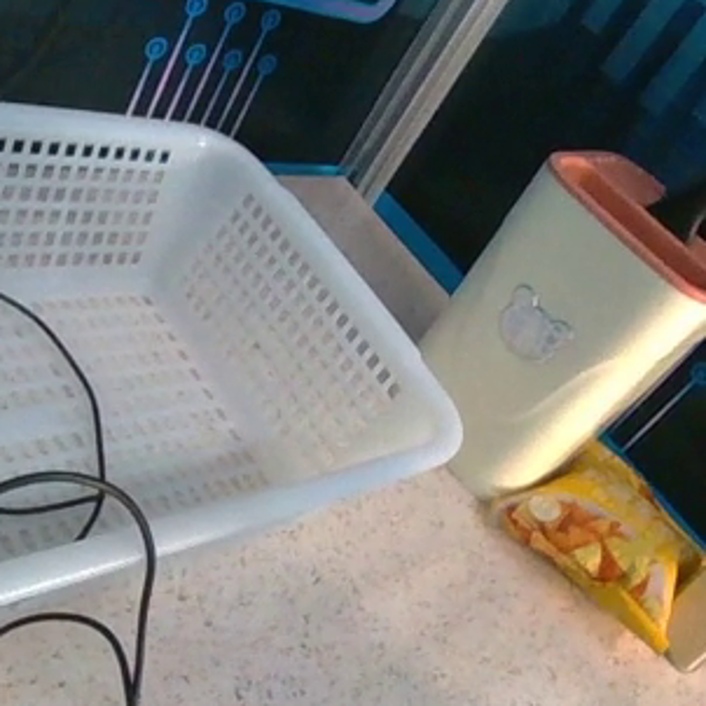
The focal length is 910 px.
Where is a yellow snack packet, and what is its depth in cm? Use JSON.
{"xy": [594, 522], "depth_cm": 57.8}
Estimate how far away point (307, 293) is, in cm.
52.8
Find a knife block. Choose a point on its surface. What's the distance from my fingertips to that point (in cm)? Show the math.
Where the fingertips would meet: pixel (348, 639), depth ≈ 9.3 cm
Knife block: pixel (583, 305), depth ≈ 53.0 cm
Ahead = object depth - fingertip depth = 53.0 - 9.3 = 43.7 cm
Right of the fingertips ≈ 14.2 cm
Down from the fingertips ≈ -3.4 cm
Distance = √(ahead² + right² + down²) = √(43.7² + 14.2² + (-3.4)²) = 46.1 cm
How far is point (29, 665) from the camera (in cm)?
37.3
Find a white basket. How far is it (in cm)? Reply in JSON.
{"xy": [267, 393], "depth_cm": 53.5}
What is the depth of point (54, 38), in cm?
60.8
